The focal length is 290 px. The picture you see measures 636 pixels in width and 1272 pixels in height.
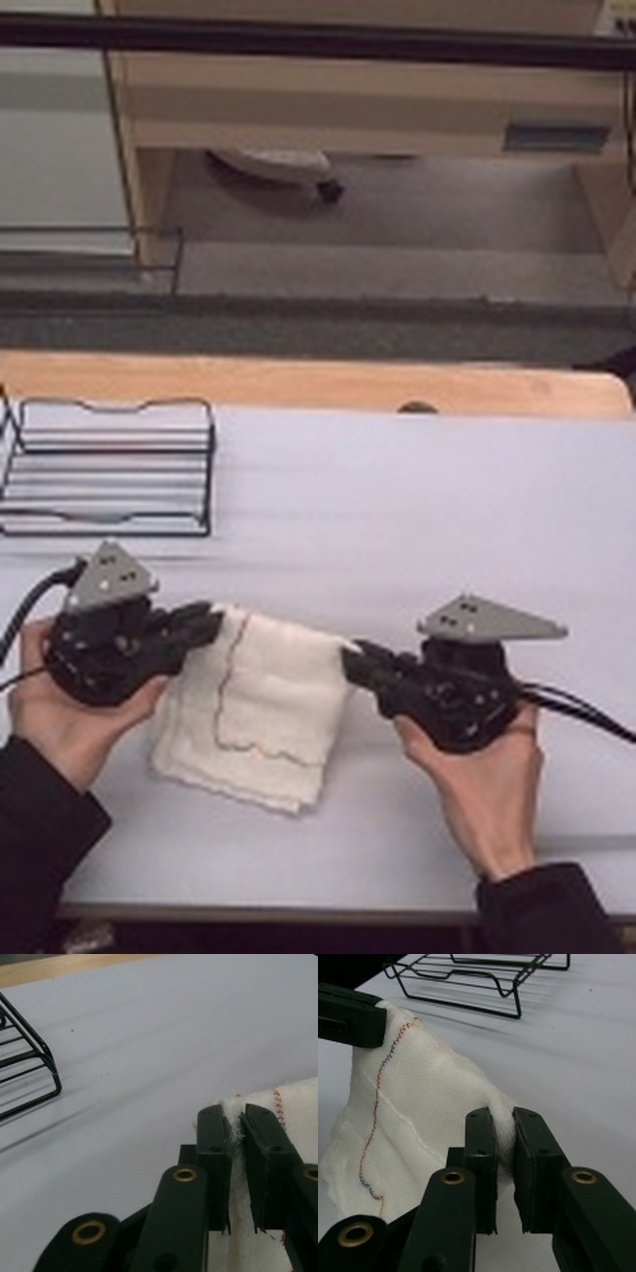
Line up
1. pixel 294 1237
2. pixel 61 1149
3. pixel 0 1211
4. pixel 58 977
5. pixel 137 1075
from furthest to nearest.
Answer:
pixel 58 977 → pixel 137 1075 → pixel 61 1149 → pixel 0 1211 → pixel 294 1237

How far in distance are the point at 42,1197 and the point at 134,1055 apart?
0.14 m

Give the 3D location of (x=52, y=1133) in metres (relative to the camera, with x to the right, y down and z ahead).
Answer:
(-0.074, 0.015, 0.218)

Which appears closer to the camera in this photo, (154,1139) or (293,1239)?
(293,1239)

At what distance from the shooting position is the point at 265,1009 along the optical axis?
1.107ft

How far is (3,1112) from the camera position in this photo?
0.23 meters

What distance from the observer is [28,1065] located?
262mm

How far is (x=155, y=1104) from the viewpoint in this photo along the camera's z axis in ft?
0.78

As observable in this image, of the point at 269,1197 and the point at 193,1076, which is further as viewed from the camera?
the point at 193,1076

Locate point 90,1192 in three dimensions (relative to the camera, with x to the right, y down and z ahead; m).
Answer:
(-0.042, 0.050, 0.189)

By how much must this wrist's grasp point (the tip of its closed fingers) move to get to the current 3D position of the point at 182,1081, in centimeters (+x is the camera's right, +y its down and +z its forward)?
(-0.7, -3.5, 14.3)

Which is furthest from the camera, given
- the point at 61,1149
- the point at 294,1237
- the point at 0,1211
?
the point at 61,1149

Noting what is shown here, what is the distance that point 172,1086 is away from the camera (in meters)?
0.25

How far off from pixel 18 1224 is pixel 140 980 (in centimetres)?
29.9

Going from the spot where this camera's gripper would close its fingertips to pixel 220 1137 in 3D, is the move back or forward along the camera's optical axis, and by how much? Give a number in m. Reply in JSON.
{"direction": "back", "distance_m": 0.029}

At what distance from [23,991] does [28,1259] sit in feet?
0.91

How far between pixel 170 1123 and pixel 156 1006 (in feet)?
0.55

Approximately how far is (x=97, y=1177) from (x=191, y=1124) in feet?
0.26

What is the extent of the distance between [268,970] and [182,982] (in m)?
0.14

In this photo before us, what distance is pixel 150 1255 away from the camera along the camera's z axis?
0.05 m

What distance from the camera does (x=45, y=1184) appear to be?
193 millimetres

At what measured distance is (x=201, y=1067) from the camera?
267 mm

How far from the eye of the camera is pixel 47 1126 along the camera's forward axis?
8.74 inches

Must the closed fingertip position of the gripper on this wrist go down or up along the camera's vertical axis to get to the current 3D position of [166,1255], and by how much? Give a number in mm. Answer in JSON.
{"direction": "down", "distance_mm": 16}

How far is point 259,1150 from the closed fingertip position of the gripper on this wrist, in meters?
0.04

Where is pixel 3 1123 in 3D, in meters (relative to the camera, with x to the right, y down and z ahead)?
(-0.109, 0.007, 0.224)
